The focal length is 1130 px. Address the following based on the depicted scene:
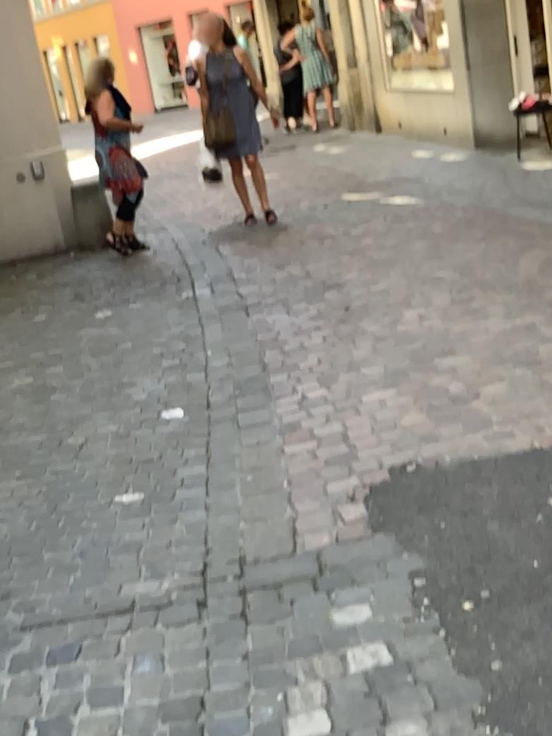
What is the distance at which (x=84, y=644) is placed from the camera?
9.14 feet

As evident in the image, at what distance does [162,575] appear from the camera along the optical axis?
3.11 m

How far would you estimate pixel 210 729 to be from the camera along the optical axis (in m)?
2.37

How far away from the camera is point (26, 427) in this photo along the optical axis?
15.2ft

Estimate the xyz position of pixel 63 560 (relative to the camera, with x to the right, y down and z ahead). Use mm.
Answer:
(-626, 565, 3300)

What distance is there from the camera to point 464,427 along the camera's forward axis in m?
3.80

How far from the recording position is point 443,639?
2549mm

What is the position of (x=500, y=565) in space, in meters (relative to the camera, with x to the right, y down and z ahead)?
(0.56, 0.49, 2.83)

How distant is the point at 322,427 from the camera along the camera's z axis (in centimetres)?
407

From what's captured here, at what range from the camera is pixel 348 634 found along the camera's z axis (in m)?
2.65

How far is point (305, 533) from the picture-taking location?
3246 mm
